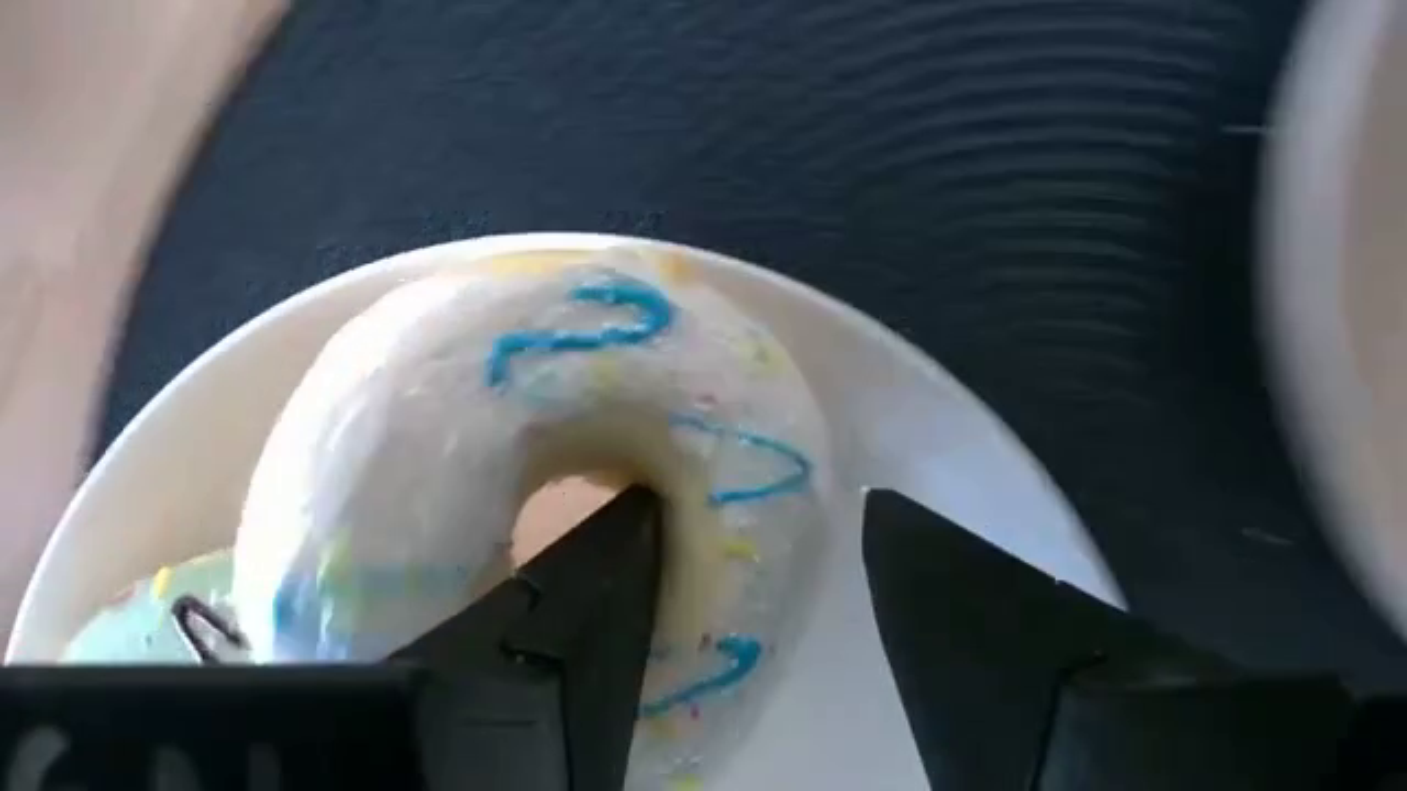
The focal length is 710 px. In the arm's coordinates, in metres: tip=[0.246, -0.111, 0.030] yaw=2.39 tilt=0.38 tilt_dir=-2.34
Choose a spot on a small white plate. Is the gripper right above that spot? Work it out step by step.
Small white plate: at (970, 464)
Going straight down, the gripper lands at: (773, 525)
Gap right in the picture ≈ 0.036 m
Gap up in the picture ≈ 0.008 m
Picture right, in the arm's axes = (cos(yaw), sin(yaw)) = (cos(2.39), sin(2.39)) = (-0.731, 0.683)
Picture up, in the arm's axes = (-sin(yaw), cos(yaw)) = (-0.683, -0.731)
Move = gap right · picture right + gap up · picture up = 0.036 · (-0.731, 0.683) + 0.008 · (-0.683, -0.731) = (-0.032, 0.019) m
New position = tip + move = (0.246, -0.111) + (-0.032, 0.019) = (0.214, -0.092) m
Length of the move = √((-0.032)² + 0.019²) = 0.037 m
Lined up (within 0.02 m)? 0.037 ≥ 0.02, so no
